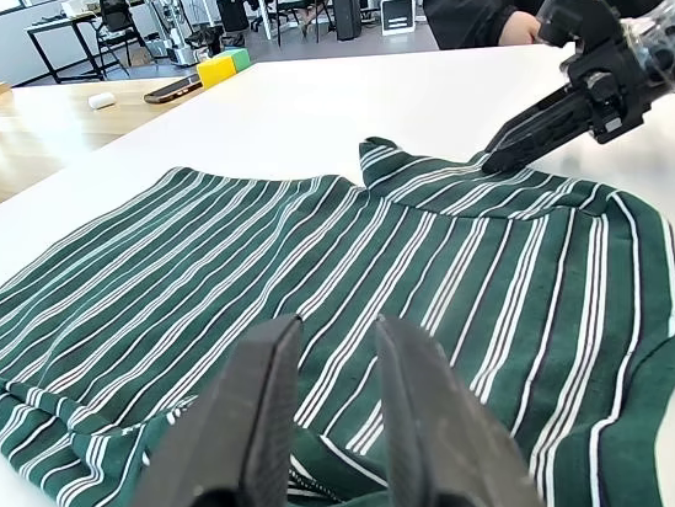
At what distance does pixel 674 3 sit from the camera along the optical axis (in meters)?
0.255

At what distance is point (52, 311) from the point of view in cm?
26.3

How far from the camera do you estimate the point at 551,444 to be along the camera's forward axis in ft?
0.488

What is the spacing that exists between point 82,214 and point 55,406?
0.239 metres

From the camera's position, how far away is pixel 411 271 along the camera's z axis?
243 millimetres

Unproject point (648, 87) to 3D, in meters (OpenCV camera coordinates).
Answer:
(0.202, -0.107, 0.257)

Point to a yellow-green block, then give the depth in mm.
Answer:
(221, 67), 734 mm

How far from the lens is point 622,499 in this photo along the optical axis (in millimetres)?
127

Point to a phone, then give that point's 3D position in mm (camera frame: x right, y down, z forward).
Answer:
[180, 86], at (-299, -313, 728)

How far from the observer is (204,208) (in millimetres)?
349

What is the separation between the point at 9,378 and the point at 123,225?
6.42 inches

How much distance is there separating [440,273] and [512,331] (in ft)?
0.188

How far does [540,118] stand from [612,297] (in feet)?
0.486

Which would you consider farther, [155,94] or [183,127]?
[155,94]

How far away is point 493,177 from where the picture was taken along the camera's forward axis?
30.4 cm

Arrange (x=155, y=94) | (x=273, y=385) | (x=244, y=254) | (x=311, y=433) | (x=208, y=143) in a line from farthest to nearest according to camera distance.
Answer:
(x=155, y=94) > (x=208, y=143) > (x=244, y=254) > (x=311, y=433) > (x=273, y=385)

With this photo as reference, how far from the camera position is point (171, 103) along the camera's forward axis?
0.675 metres

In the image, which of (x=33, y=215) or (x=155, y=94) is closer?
(x=33, y=215)

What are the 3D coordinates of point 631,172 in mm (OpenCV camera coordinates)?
(218, -59, 289)
